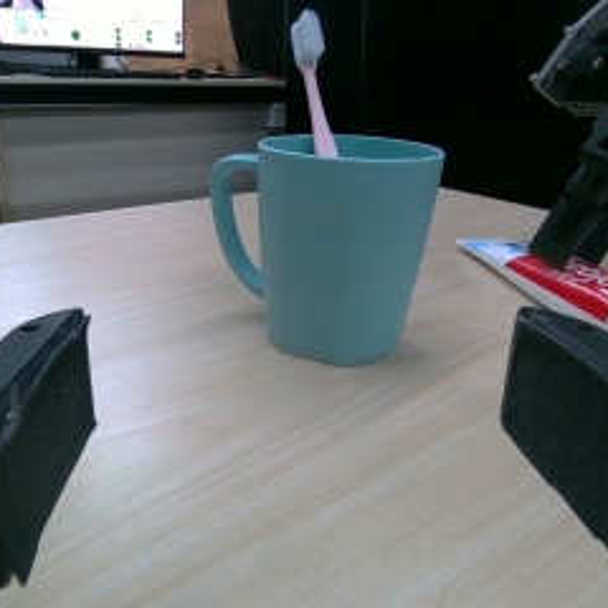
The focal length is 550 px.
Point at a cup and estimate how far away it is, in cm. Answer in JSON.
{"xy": [345, 206], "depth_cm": 23.1}
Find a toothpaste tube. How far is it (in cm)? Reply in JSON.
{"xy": [581, 290], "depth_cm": 30.6}
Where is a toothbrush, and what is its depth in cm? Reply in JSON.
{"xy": [307, 44], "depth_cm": 29.5}
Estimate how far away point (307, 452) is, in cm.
21.0
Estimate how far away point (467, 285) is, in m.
0.380
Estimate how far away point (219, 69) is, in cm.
211.7
